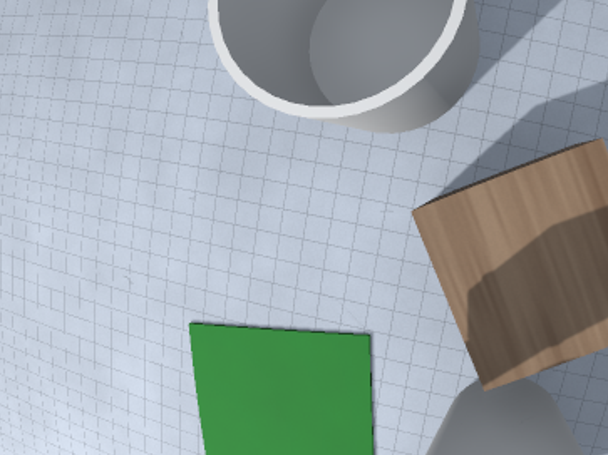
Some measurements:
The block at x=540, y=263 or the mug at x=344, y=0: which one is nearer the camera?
block

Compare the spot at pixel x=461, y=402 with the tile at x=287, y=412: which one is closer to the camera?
spot at pixel x=461, y=402

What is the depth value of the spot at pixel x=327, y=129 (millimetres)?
228

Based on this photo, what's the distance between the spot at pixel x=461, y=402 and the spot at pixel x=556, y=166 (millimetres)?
100

